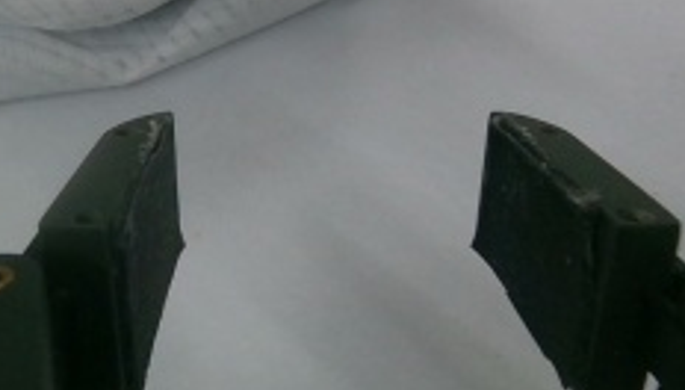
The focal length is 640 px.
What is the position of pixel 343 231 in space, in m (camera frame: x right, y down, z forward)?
(0.000, 0.009, 0.159)

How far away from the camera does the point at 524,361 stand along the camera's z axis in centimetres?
14.2

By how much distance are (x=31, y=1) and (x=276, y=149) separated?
0.078m

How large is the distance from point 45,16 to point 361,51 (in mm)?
89

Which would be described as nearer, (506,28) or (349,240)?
(349,240)

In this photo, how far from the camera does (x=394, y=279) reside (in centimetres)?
15.3

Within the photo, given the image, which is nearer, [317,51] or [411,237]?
[411,237]

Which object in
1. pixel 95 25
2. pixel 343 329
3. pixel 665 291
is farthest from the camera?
pixel 95 25

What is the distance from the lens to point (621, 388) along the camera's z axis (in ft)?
0.258

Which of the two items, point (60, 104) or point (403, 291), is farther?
point (60, 104)

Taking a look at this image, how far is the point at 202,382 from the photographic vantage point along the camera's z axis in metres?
0.143

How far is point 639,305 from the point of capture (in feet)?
0.248

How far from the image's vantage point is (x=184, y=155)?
17.2cm

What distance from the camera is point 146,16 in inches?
7.15

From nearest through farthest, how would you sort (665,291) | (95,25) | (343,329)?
(665,291)
(343,329)
(95,25)

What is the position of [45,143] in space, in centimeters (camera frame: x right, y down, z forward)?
(-8.5, -1.5, 17.7)

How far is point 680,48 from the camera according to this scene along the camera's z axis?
0.581 feet

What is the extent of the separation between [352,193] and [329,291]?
2.6cm

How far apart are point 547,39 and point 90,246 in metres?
0.151

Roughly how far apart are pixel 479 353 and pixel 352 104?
72 millimetres

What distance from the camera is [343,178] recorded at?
166mm

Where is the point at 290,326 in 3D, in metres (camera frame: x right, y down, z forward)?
(-0.012, 0.030, 0.148)

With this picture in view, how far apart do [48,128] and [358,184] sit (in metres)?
0.092
